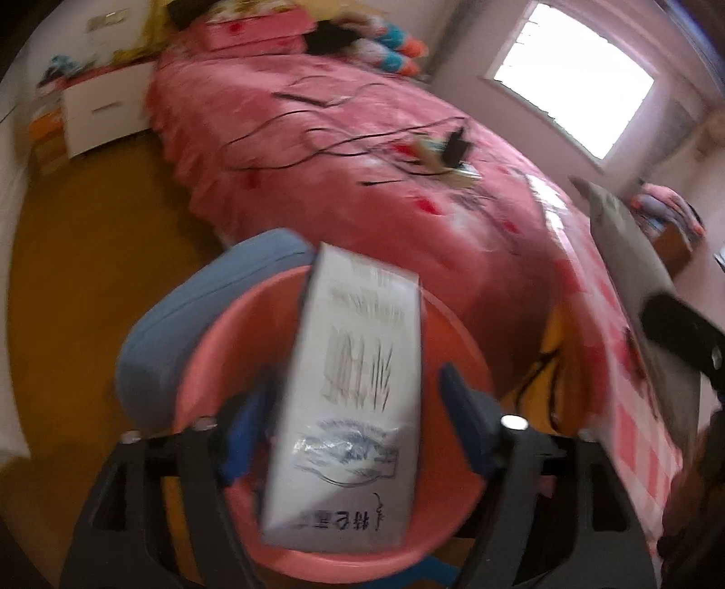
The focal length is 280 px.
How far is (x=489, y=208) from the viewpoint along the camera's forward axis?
0.488 meters

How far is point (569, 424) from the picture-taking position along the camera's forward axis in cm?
12.4

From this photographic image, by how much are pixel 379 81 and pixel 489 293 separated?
140.6 centimetres

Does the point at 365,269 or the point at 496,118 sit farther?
the point at 496,118

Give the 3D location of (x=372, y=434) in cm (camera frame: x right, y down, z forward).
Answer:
(0.5, 4.9, 9.0)

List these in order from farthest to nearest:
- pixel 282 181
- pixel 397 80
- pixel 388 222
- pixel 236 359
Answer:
pixel 397 80, pixel 282 181, pixel 388 222, pixel 236 359

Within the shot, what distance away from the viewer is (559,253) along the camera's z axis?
0.785 feet

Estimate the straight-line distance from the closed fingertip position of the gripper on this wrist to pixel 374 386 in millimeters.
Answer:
30

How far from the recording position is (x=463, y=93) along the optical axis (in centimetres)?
212.2

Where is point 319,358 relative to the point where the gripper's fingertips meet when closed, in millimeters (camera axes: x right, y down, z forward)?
(-15, -12, -28)

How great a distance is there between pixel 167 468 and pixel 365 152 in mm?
478

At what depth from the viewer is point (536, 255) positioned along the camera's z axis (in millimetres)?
443

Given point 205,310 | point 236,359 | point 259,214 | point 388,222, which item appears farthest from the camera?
point 259,214

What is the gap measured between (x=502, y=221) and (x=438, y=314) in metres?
0.358

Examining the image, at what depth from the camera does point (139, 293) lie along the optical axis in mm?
601

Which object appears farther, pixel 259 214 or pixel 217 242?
pixel 217 242

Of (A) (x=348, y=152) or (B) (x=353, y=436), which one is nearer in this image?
(B) (x=353, y=436)

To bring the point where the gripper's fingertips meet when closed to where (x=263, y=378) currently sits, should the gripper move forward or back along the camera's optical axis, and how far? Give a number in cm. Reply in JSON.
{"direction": "back", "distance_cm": 2.5}

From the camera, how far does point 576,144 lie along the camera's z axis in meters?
1.670

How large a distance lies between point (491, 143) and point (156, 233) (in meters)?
1.403

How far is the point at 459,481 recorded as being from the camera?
0.539 feet

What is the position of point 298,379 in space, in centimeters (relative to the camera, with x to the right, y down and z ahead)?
(-2.2, 3.0, 9.6)

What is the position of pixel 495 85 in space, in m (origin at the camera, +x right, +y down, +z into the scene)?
(1.331, -2.058, 1.887)

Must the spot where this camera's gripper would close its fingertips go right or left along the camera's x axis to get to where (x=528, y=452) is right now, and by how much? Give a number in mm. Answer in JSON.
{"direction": "right", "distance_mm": 48}

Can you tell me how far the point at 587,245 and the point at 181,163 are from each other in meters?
0.980

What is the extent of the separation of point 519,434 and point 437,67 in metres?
3.229

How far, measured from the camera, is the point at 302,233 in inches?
15.18
